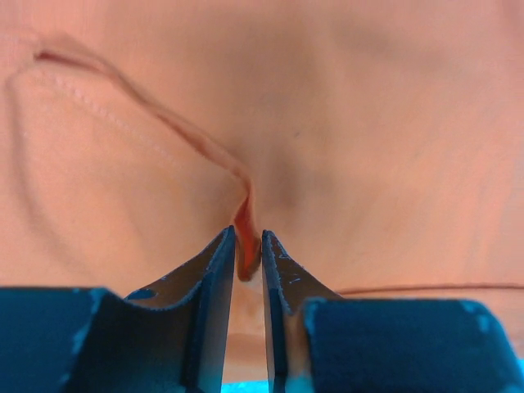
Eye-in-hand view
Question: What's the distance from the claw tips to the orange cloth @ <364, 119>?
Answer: About 91 mm.

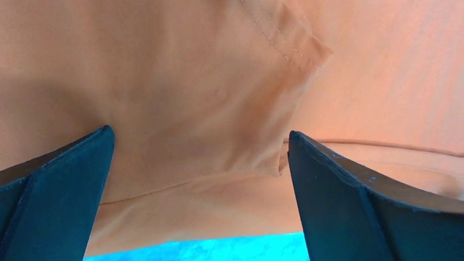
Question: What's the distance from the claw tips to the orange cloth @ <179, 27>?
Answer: About 53 mm.

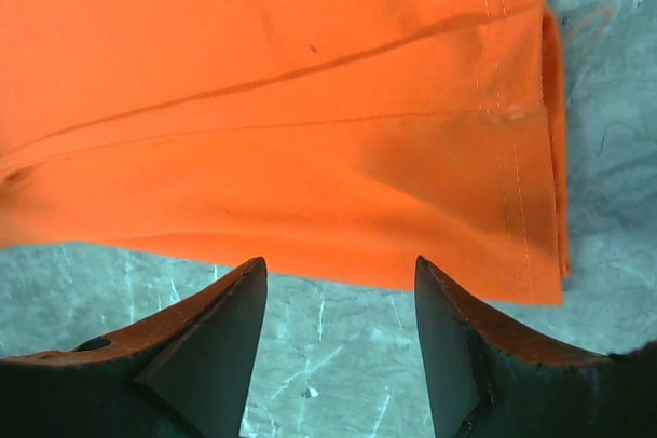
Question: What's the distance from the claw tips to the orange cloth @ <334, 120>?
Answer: About 70 mm.

